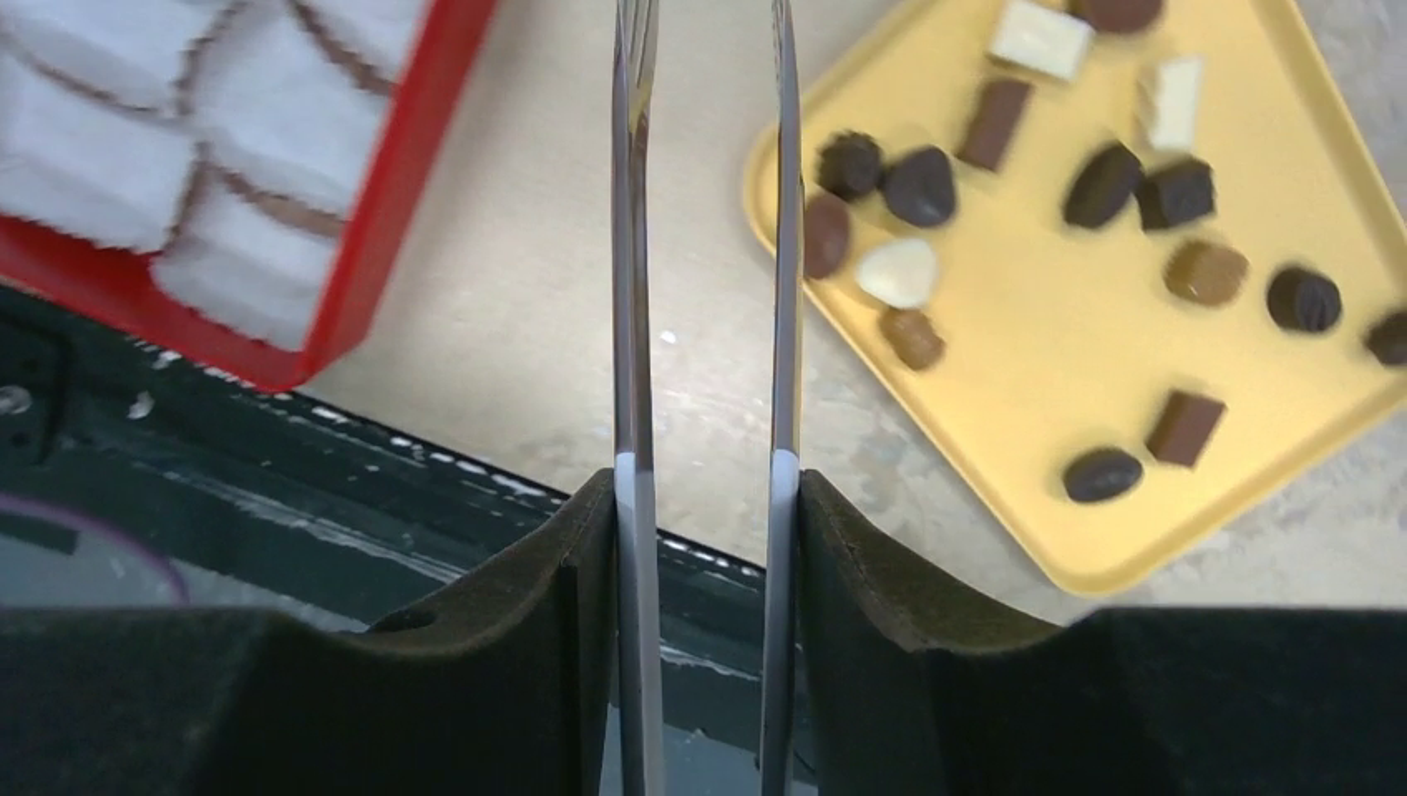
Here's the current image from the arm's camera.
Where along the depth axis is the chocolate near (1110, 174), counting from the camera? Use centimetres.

29.6

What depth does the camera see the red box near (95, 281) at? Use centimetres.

28.5

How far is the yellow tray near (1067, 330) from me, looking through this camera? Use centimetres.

34.3

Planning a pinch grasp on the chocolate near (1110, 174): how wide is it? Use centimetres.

2.2

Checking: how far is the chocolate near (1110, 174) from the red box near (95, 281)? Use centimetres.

41.5

